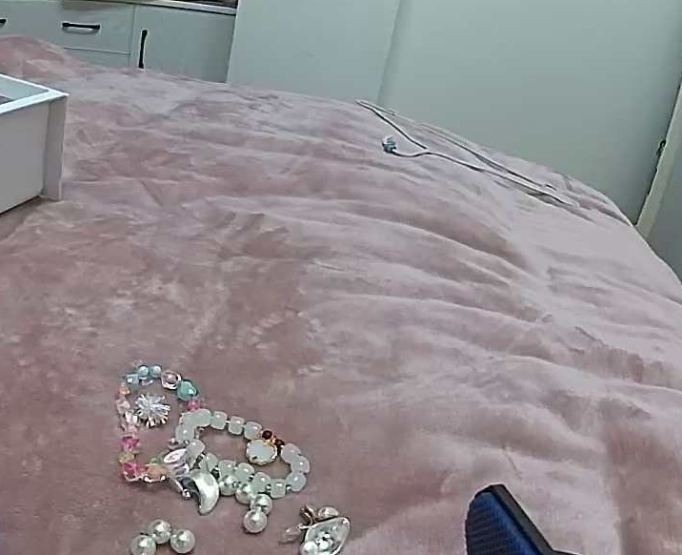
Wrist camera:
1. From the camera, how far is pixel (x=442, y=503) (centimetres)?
around 29.8 cm
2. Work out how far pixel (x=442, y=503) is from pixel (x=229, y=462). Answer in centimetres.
around 11.9 cm
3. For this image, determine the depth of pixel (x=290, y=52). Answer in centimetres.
around 136.2 cm
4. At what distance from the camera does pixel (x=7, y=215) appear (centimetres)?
around 43.5 cm
